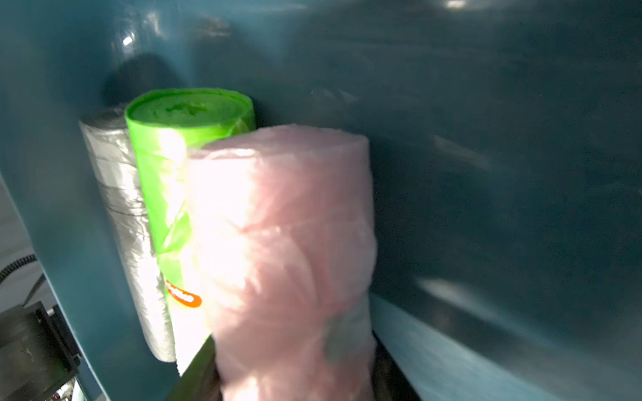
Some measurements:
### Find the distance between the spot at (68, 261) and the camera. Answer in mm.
About 145 mm from the camera.

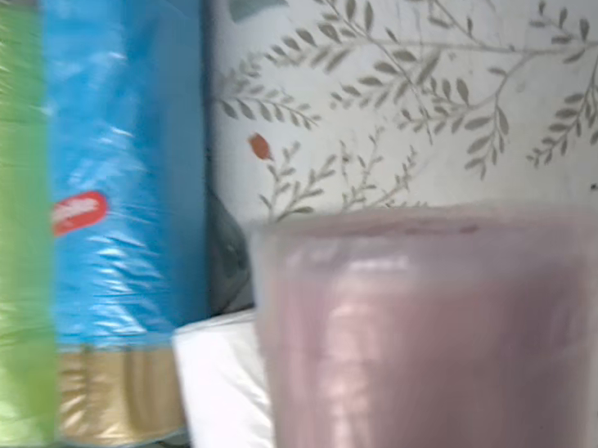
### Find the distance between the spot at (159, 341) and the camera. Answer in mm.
About 183 mm from the camera.

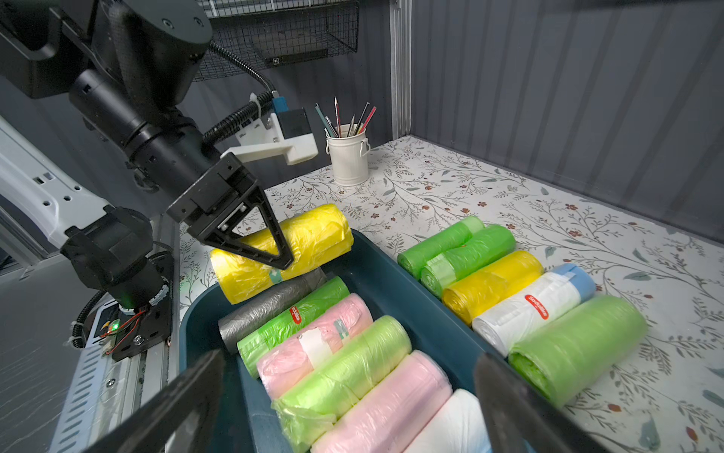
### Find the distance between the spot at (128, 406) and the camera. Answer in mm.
About 294 mm from the camera.

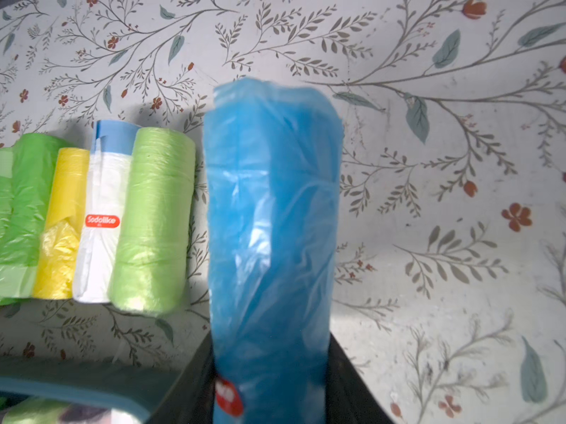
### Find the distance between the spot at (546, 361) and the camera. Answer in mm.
About 154 mm from the camera.

